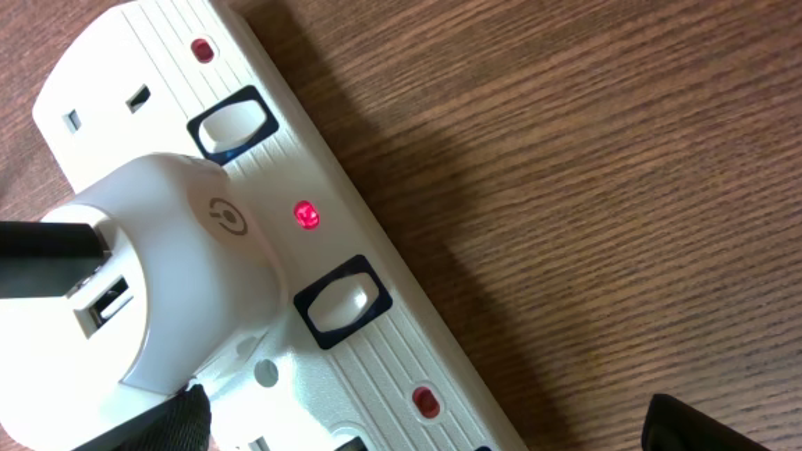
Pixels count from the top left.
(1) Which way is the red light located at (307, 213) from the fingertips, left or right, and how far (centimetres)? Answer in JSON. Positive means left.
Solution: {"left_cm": 2.9}
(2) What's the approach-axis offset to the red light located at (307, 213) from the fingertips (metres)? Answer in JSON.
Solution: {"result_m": 0.032}
